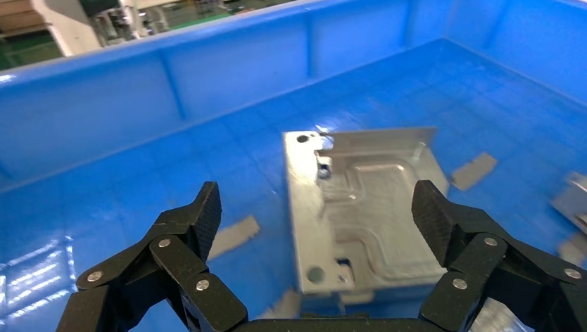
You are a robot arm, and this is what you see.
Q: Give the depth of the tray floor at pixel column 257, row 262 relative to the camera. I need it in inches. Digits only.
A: 10.5
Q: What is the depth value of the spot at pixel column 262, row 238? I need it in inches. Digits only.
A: 11.2
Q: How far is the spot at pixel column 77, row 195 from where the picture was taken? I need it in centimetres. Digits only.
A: 32.7
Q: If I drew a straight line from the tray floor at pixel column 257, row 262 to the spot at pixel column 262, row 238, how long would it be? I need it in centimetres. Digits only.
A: 2.5
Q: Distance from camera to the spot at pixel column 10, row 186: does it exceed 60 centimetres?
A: No.
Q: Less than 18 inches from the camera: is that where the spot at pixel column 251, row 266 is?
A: Yes.
